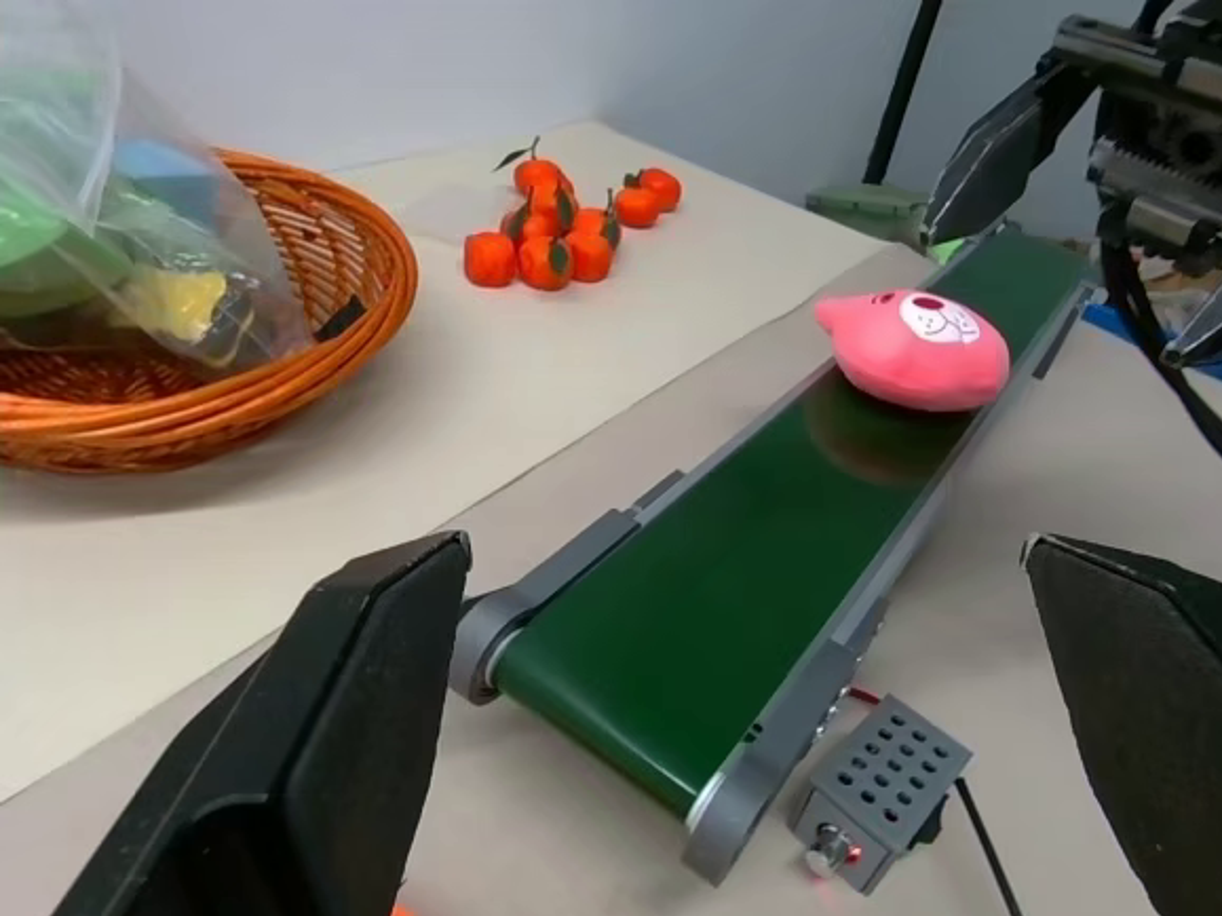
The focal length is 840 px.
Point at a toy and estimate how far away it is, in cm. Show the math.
Position in the image: (912, 349)
Edges: (834, 350), (1007, 350)
Apparent size = 1007 - 834 = 173 px
True size: about 8.1 cm
Depth = focal length * true size / apparent size = 840 * 8.1 / 173 = 39.3 cm
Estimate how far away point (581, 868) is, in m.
0.276
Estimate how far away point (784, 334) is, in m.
0.620
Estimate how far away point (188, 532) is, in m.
0.358
